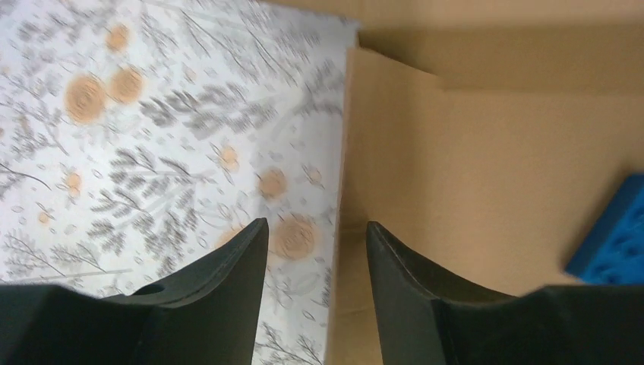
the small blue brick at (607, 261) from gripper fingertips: 15 centimetres.
